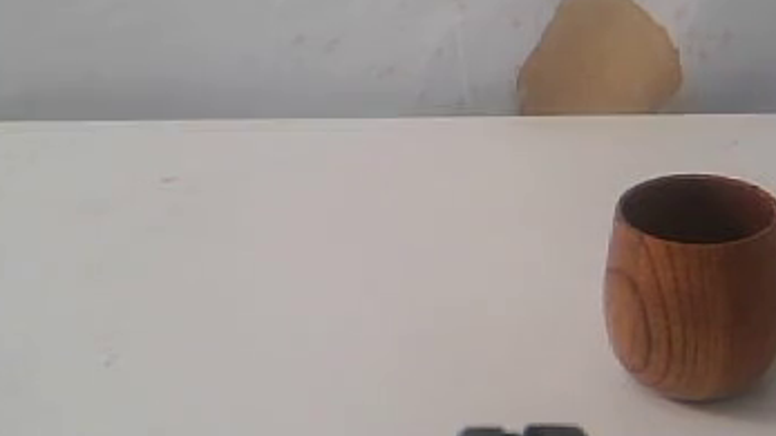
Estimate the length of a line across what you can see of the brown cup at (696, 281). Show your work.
Actual span ≈ 9.0 cm
Edge pixels: (696, 175), (696, 399)
Span in pixels = 399 - 175 = 224 px
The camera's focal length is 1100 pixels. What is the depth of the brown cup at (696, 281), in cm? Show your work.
Depth = focal length · actual span / span in pixels = 1100 · 9.0 / 224 = 44.2 cm
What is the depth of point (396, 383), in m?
0.463
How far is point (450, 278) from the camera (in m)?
0.540
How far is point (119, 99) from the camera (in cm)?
76.4
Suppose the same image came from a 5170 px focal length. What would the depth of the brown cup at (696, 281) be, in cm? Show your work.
Depth = focal length · actual span / span in pixels = 5170 · 9.0 / 224 = 207.7 cm
